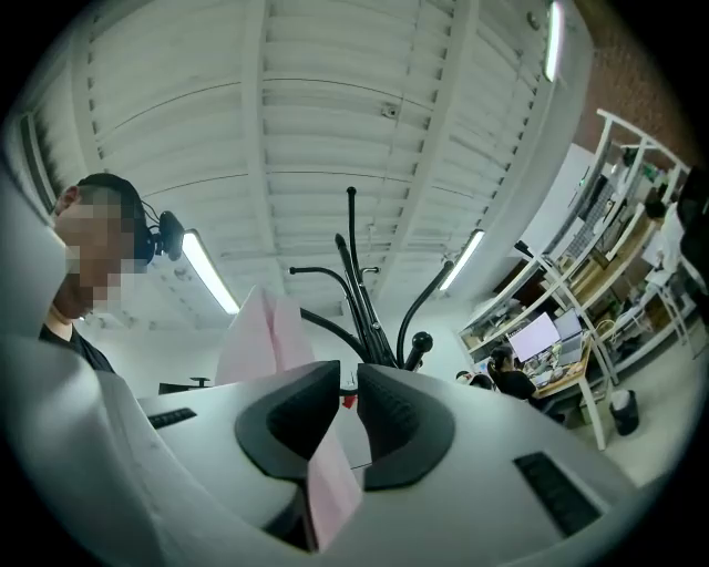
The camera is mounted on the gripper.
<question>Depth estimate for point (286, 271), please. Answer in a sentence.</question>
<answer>Looking through the camera, point (286, 271) is about 2.02 m away.</answer>
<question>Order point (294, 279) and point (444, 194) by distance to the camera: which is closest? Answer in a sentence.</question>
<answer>When point (294, 279) and point (444, 194) are compared by distance to the camera, the closer is point (444, 194).</answer>
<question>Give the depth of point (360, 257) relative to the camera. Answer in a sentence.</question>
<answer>Point (360, 257) lies at roughly 2.15 m from the camera.</answer>
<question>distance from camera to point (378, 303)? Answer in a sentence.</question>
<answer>Point (378, 303) is at a depth of 2.81 m.</answer>
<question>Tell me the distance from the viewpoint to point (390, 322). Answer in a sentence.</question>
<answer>As far as I can tell, point (390, 322) is 2.57 m from the camera.</answer>
